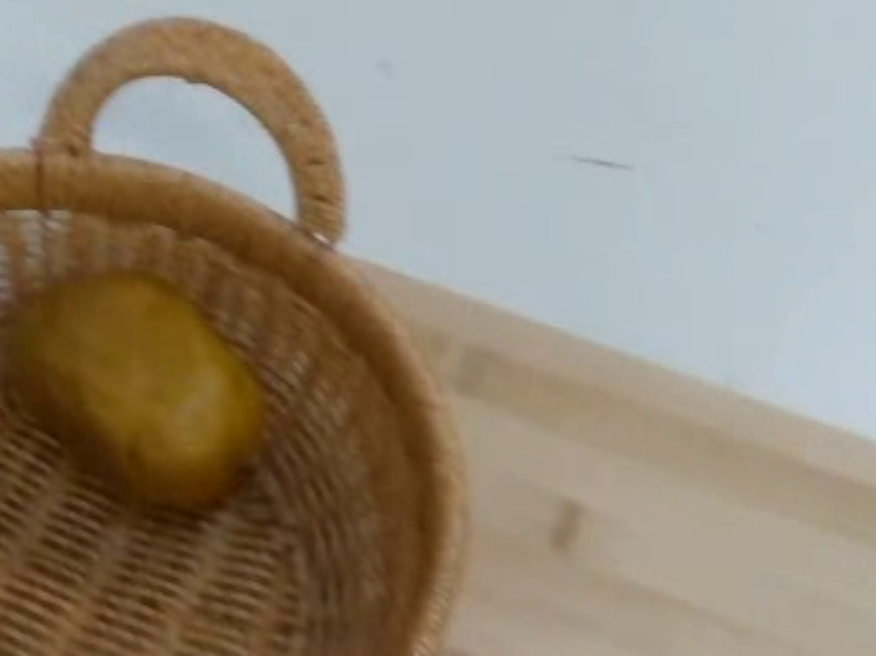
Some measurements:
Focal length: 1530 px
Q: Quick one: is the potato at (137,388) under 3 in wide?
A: Yes.
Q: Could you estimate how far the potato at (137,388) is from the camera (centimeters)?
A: 48
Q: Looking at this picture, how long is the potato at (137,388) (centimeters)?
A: 9
